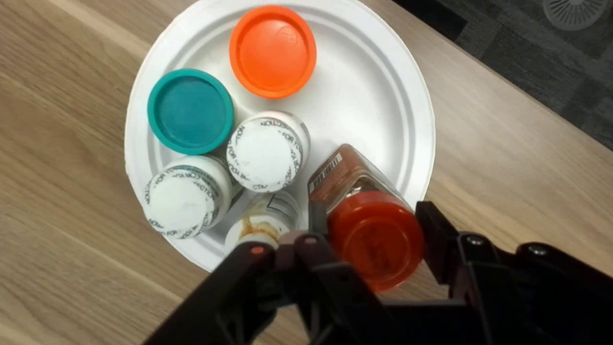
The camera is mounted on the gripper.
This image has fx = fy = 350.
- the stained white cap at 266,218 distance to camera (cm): 20.2
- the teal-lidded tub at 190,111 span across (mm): 51
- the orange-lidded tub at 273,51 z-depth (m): 0.200
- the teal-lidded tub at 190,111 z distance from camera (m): 0.210
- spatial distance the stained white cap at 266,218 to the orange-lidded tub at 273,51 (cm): 9.5
